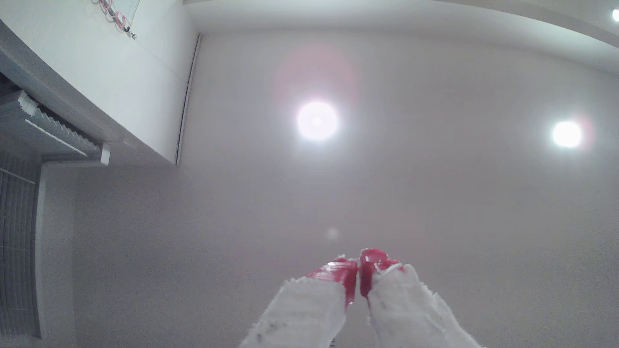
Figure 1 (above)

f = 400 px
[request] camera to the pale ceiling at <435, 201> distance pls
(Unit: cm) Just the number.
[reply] 86.5
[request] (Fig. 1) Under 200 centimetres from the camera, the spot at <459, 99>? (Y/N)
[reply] Y
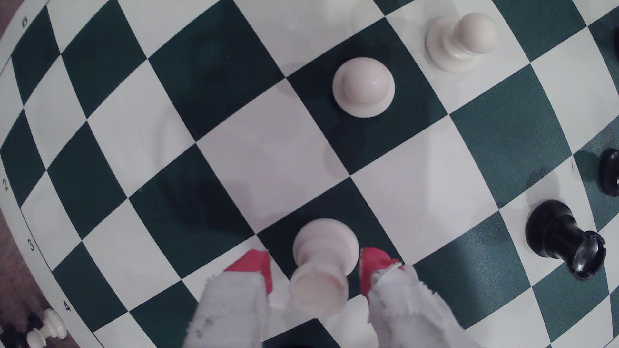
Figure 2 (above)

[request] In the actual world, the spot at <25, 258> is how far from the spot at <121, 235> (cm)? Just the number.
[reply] 8.7
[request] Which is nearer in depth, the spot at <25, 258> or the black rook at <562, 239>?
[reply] black rook at <562, 239>
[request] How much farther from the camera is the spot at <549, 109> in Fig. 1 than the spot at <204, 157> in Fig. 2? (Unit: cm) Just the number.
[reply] 79.2
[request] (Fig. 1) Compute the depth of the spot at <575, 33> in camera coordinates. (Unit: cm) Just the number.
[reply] 84.9
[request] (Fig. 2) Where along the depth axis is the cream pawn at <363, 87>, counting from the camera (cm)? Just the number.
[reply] 9.4
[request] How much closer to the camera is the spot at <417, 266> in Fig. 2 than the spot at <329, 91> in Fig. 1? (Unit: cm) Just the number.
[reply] 81.1
